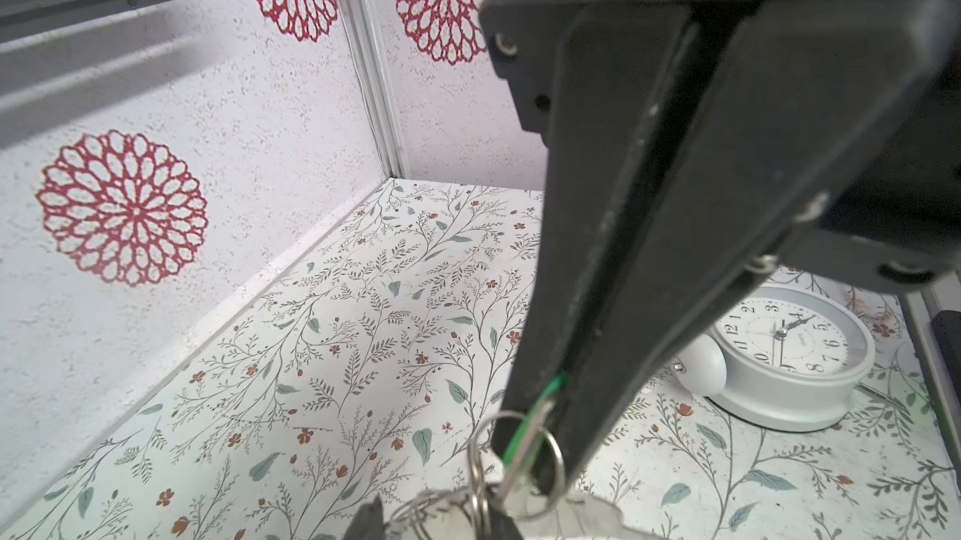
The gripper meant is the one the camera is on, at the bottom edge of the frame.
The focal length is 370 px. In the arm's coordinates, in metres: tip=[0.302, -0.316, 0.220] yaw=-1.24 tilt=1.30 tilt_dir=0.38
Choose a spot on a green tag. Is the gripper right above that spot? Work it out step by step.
Green tag: pixel (545, 402)
Spot straight below the gripper: below the image
Error right in the image ≈ 0.029 m
Error up in the image ≈ 0.003 m
Image right, in the arm's axes = (cos(yaw), sin(yaw)) = (cos(-1.24), sin(-1.24)) = (0.325, -0.946)
Image up, in the arm's axes = (-sin(yaw), cos(yaw)) = (0.946, 0.325)
Move = error right × image right + error up × image up = 0.029 × (0.325, -0.946) + 0.003 × (0.946, 0.325) = (0.012, -0.026) m
New position = tip + move = (0.302, -0.316) + (0.012, -0.026) = (0.314, -0.342) m
Length of the move = √(0.012² + (-0.026)²) = 0.029 m
Lined up (within 0.02 m)? 0.029 ≥ 0.02, so no
